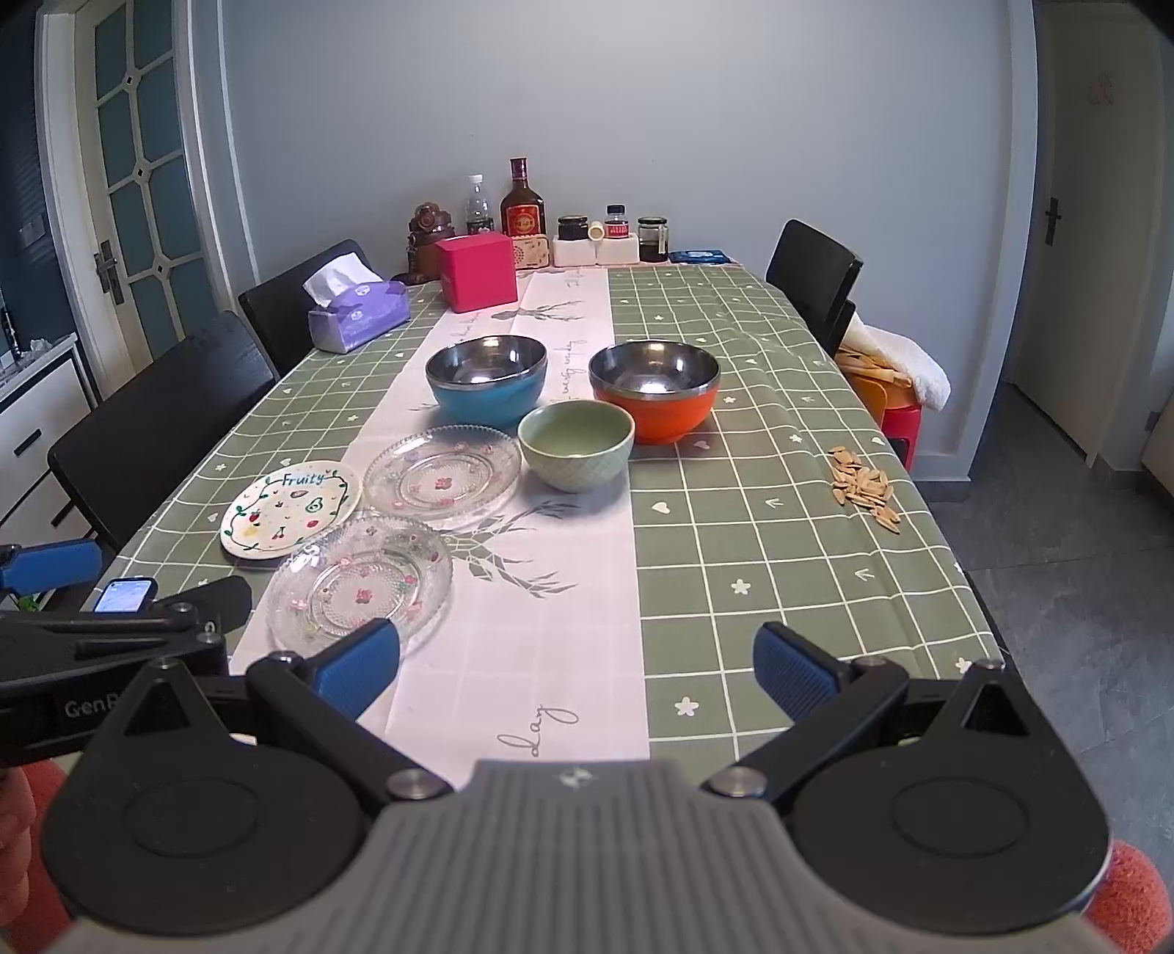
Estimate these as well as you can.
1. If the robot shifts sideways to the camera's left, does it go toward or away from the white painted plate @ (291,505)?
toward
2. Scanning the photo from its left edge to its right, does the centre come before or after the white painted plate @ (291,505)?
after
